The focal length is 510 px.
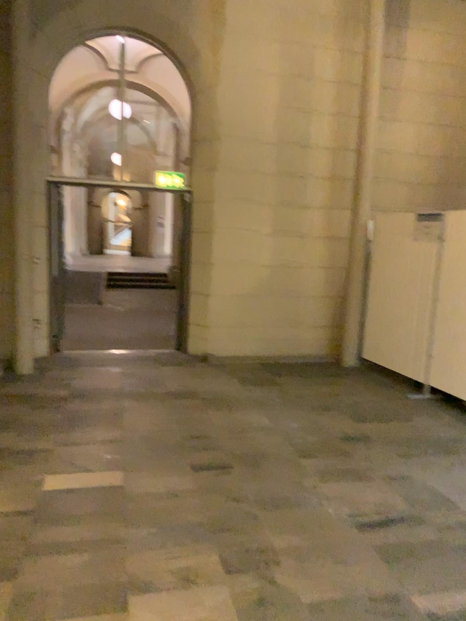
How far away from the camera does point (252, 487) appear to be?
3314mm

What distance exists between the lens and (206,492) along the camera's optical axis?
3221mm

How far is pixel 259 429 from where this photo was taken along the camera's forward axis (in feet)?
14.1

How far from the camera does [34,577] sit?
7.77 feet

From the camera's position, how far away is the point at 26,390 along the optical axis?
16.2 feet

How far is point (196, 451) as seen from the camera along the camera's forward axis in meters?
3.82

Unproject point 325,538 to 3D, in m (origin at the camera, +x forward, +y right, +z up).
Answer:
(2.79, 0.50, -1.27)

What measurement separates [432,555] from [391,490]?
0.69 meters

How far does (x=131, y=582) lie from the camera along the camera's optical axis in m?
2.36

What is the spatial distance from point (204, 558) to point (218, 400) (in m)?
2.40

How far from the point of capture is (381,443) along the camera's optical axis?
4.11 m

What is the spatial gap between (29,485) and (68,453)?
48 cm

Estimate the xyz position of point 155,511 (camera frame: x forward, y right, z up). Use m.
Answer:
(2.96, -0.44, -1.20)

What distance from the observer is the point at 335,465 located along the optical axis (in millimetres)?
3686

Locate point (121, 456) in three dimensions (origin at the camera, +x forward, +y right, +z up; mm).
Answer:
(3668, -790, -1088)
